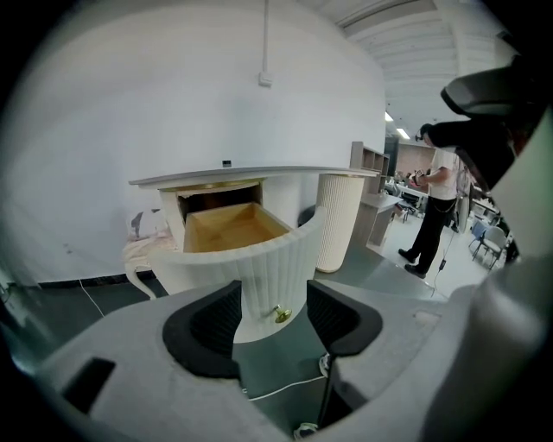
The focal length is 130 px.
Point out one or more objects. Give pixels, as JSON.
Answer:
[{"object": "small brass knob", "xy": [279, 315]}]

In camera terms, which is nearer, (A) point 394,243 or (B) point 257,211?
(B) point 257,211

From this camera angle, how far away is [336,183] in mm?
683

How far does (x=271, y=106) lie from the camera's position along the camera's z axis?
0.72 meters

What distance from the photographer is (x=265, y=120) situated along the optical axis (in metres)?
0.74

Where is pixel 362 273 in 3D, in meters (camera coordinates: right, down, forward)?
(0.685, 0.432, 0.886)

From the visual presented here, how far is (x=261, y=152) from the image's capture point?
81.8cm

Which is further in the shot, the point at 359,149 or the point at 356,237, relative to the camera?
the point at 356,237

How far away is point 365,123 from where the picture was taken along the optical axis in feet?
3.85

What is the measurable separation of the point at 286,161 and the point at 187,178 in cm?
84.1

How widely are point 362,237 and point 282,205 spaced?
1.00 metres

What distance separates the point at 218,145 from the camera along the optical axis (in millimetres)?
681

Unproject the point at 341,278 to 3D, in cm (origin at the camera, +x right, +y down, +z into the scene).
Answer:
(48.5, 44.2, 86.3)

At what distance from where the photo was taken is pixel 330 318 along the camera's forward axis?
6.5cm

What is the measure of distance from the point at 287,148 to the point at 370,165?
112.7 cm

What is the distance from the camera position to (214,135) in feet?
2.13

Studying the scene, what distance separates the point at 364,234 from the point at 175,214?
1.58 meters

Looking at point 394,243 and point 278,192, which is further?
point 394,243
